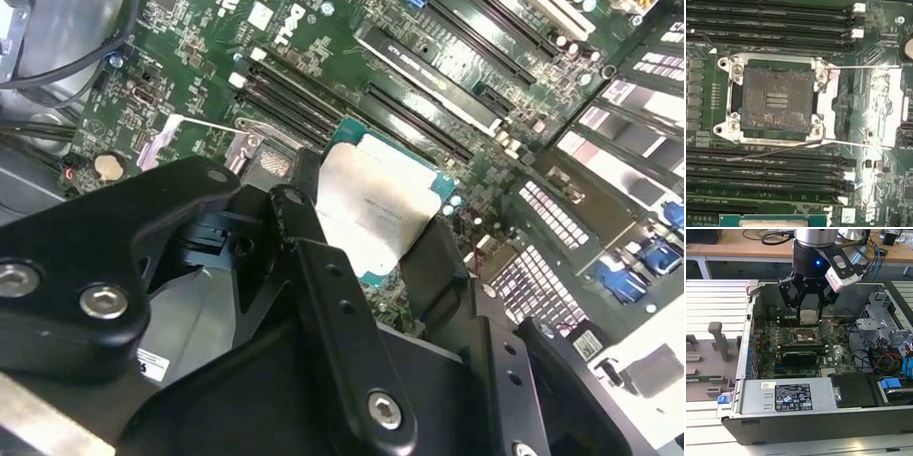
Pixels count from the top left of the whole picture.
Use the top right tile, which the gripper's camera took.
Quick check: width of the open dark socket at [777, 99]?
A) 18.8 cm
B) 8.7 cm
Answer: B
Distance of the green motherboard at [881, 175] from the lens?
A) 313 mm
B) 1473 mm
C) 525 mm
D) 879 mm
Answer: A
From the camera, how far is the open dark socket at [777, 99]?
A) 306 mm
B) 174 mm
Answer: A
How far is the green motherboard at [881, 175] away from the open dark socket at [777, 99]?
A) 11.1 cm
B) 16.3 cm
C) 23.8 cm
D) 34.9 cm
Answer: A
